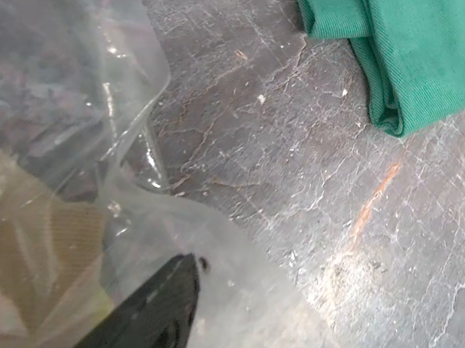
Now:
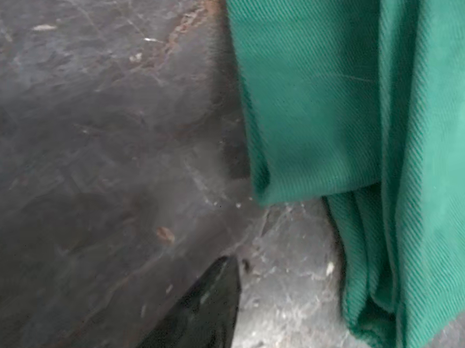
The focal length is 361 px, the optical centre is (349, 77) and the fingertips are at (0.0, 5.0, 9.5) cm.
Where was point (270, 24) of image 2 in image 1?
out of view
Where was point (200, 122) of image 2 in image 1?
out of view
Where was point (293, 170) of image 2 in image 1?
[330, 18]
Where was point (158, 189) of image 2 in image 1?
[235, 31]
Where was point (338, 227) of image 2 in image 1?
[361, 63]
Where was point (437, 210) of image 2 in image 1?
[407, 41]
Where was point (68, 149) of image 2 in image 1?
[187, 5]
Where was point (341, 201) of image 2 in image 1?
[361, 46]
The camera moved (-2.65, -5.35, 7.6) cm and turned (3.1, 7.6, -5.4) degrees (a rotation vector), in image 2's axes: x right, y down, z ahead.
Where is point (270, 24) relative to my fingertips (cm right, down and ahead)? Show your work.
In image 1: out of view, so can't triangulate
Estimated depth ≈ 13.7 cm
Right of the camera = (x - centre x) * depth / focal length = (270 - 349) * 13.7 / 361 = -3.0 cm
Down from the camera = (y - centre y) * depth / focal length = (24 - 77) * 13.7 / 361 = -2.0 cm
Offset = (right, down, depth) - fingertips = (-3.0, -2.0, 13.7) - (0.0, 5.0, 9.5) = (-3.0, -7.0, 4.2) cm
Between the fingers? no
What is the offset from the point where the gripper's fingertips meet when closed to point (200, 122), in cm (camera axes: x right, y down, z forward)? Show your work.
In image 1: out of view, so can't triangulate
Estimated depth ≈ 12.7 cm
Right of the camera = (x - centre x) * depth / focal length = (200 - 349) * 12.7 / 361 = -5.2 cm
Down from the camera = (y - centre y) * depth / focal length = (122 - 77) * 12.7 / 361 = 1.6 cm
Offset = (right, down, depth) - fingertips = (-5.2, 1.6, 12.7) - (0.0, 5.0, 9.5) = (-5.2, -3.4, 3.2) cm
Between the fingers? no
